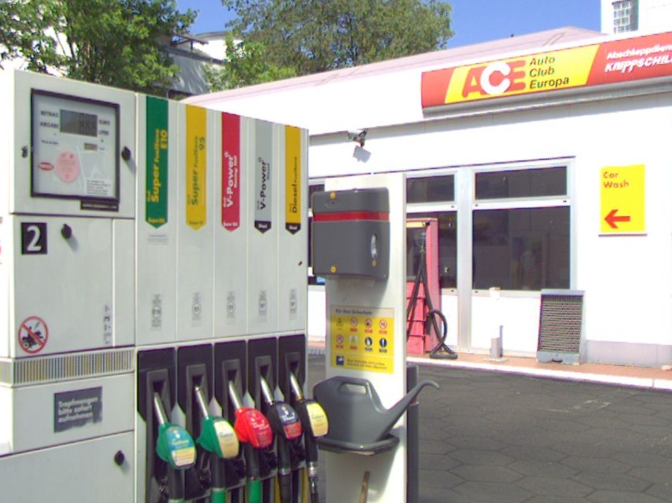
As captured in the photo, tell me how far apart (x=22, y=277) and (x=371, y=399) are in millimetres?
7341

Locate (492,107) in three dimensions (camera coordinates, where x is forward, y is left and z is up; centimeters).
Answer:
(1278, -229, 207)

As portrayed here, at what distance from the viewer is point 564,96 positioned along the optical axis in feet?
39.9

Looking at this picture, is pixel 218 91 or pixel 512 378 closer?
pixel 512 378

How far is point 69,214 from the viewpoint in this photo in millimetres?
2175

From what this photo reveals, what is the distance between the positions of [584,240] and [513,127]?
1.94 meters

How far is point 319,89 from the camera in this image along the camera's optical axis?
1452 centimetres

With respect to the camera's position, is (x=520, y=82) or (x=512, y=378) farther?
(x=520, y=82)

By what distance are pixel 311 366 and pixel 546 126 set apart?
478 centimetres

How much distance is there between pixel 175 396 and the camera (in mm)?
9089

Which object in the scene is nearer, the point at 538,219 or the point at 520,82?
the point at 520,82

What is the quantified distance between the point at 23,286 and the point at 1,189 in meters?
0.25

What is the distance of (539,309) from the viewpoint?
41.2 feet

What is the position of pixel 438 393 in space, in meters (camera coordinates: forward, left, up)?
(9.55, -1.12, -1.55)

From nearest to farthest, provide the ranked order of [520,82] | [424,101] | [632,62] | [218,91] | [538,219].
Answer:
1. [632,62]
2. [520,82]
3. [424,101]
4. [538,219]
5. [218,91]

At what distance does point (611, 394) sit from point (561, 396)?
0.58 meters

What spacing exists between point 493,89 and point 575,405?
520 centimetres

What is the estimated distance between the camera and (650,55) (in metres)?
11.3

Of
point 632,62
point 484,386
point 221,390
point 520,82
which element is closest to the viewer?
point 221,390

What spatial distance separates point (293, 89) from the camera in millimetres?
14862

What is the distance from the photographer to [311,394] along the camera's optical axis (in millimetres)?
9306

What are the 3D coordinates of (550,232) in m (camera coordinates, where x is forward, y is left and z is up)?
(17.33, -4.24, 0.36)

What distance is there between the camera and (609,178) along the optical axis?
12.0 metres
